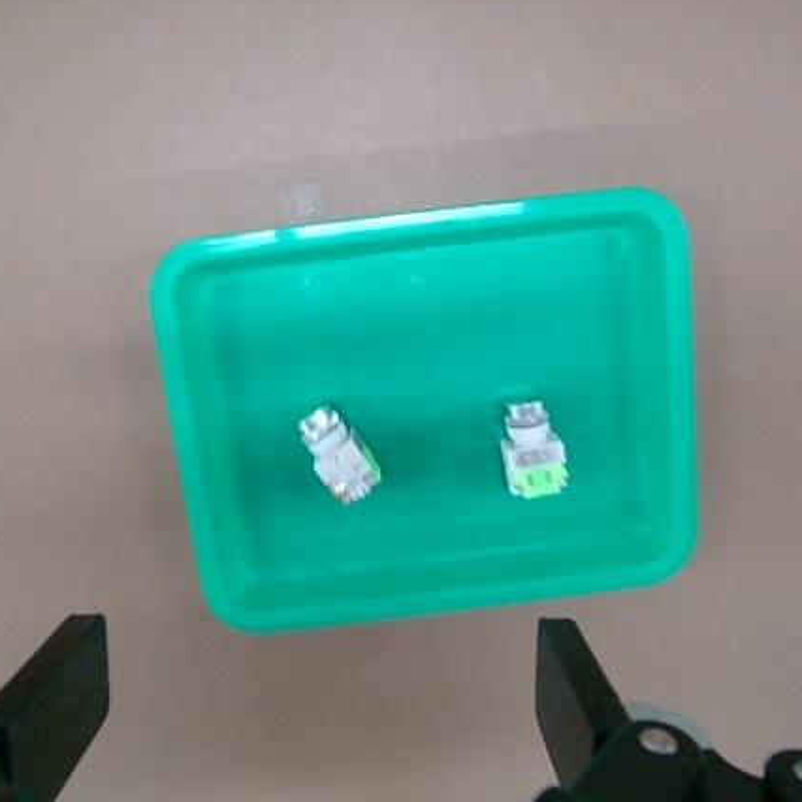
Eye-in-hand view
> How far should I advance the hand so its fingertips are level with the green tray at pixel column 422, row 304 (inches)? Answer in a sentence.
To be level with the green tray at pixel column 422, row 304, the gripper must still advance 12.4 in.
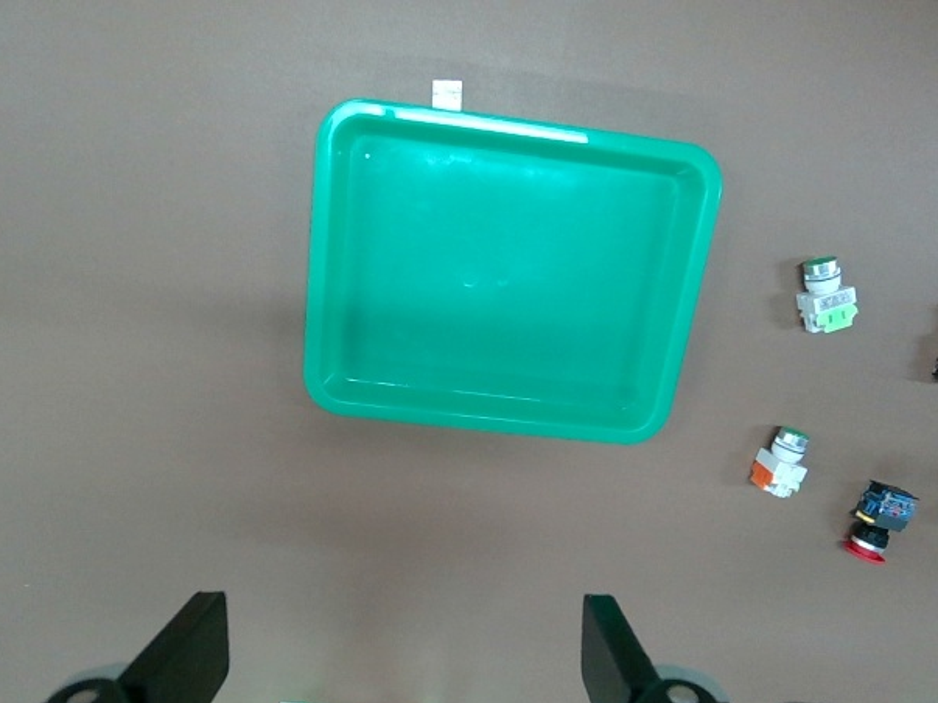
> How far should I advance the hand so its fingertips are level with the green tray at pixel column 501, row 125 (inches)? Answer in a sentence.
To be level with the green tray at pixel column 501, row 125, the gripper must still advance 13.0 in.
